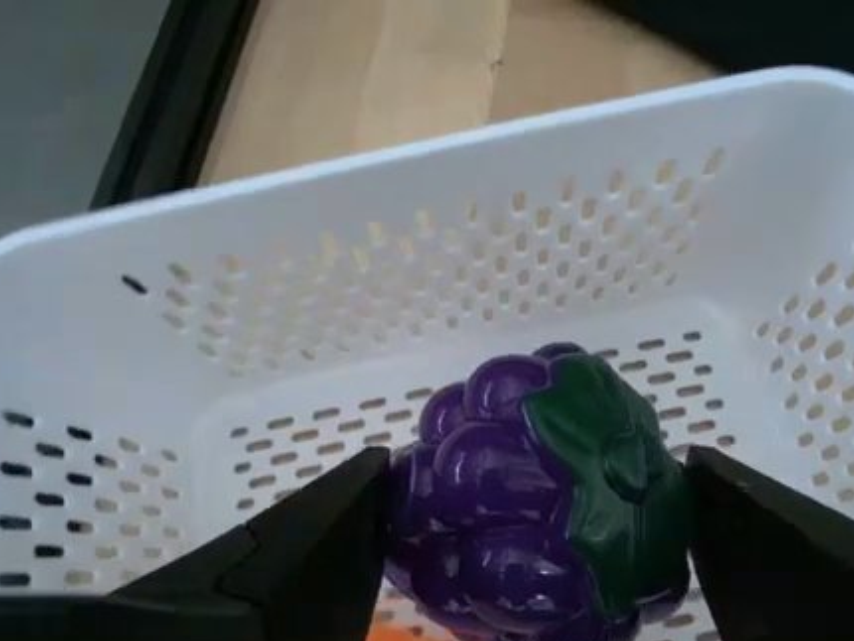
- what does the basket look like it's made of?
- It looks like white molded plastic.
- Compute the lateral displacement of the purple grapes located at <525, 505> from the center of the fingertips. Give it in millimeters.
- About 4 mm left, I think.
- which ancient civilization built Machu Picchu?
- The Inca
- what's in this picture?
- A gripper is holding a shiny purple toy bunch of grapes with a green leaf over a white perforated basket.
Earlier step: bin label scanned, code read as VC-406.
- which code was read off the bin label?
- The bin label code was VC-406.
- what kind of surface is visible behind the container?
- It's a light wooden surface.
